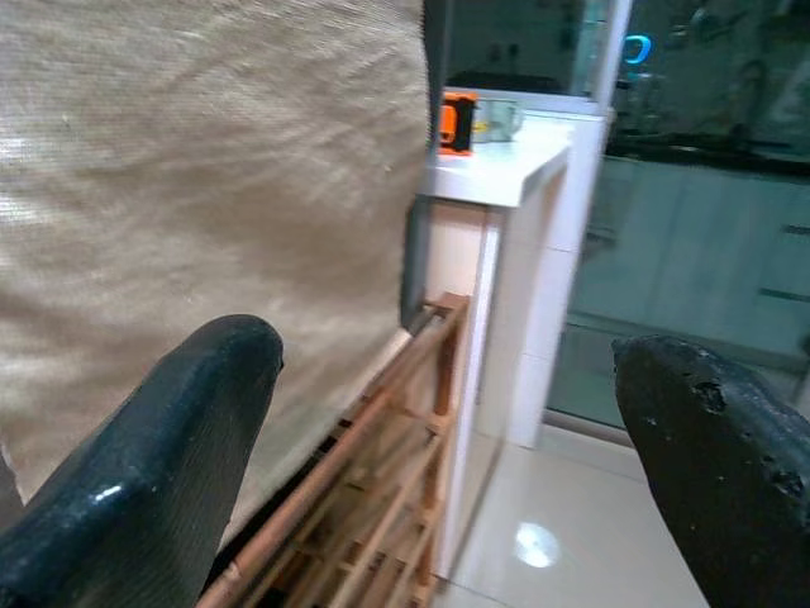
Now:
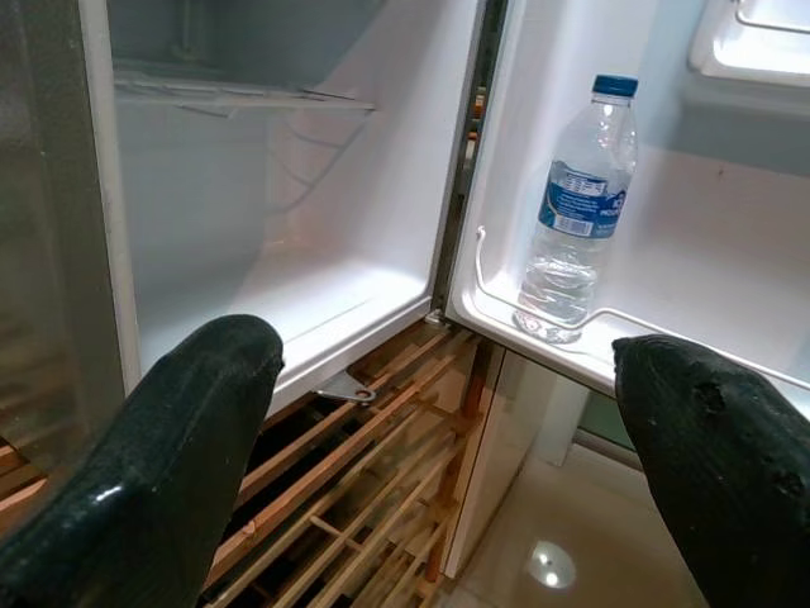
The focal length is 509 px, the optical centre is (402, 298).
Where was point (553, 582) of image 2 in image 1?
[541, 561]
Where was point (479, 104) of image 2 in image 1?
hidden
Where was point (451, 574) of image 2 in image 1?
[442, 573]
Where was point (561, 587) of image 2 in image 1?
[549, 565]
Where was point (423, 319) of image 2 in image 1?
hidden
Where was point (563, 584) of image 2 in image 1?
[551, 562]
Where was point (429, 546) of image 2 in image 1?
[419, 550]
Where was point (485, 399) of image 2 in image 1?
[456, 394]
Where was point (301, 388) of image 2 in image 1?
hidden
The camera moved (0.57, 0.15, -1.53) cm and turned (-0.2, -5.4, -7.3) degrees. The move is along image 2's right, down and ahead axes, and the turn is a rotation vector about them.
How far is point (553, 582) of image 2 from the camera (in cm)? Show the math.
Same point in image 1: (541, 561)
Lens distortion: small
Without the rotation = (541, 561) rotated by (0.2, 5.4, 7.3) degrees = (558, 585)
Disparity in x = 558 - 553 = 5 px, too small to triangulate
Estimated depth ≈ 94.9 cm
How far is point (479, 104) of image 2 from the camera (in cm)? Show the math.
Same point in image 1: hidden, so can't triangulate
Estimated depth ≈ 48.6 cm
